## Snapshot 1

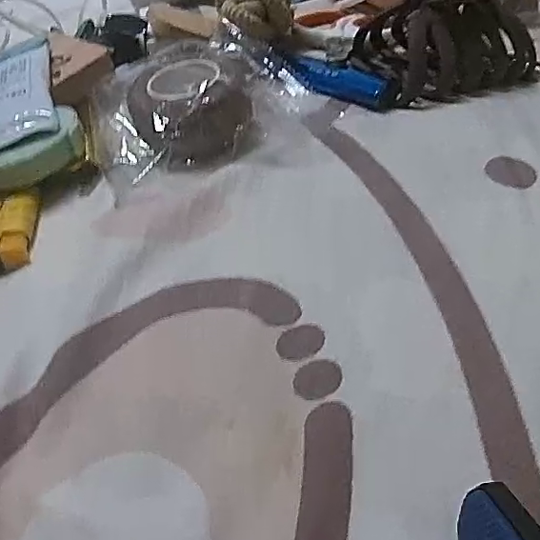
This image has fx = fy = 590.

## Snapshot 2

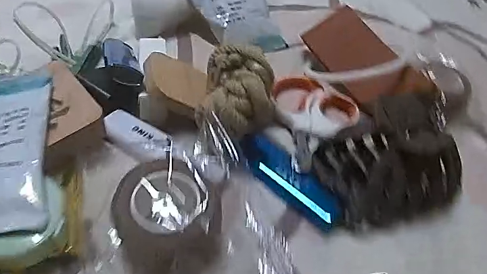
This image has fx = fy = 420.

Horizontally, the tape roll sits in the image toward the left.
